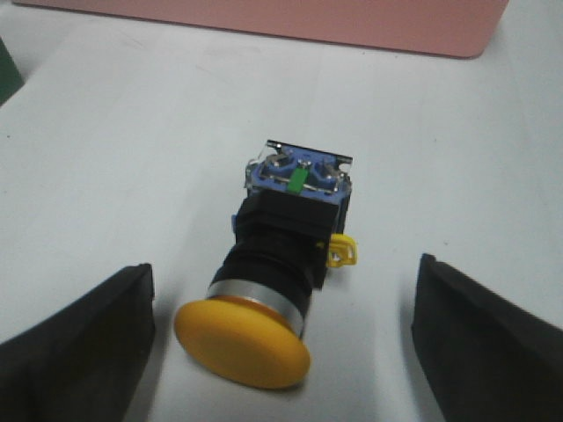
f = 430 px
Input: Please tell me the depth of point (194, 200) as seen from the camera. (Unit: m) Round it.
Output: About 0.18 m from the camera.
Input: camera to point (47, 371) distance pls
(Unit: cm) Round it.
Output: It's roughly 7 cm from the lens.
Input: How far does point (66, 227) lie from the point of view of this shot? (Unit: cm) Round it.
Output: 17 cm, roughly.
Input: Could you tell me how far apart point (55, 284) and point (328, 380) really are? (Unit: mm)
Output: Straight line: 101 mm.
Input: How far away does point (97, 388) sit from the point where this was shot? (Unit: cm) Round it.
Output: Somewhere near 8 cm.
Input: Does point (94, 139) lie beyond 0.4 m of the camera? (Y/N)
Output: N
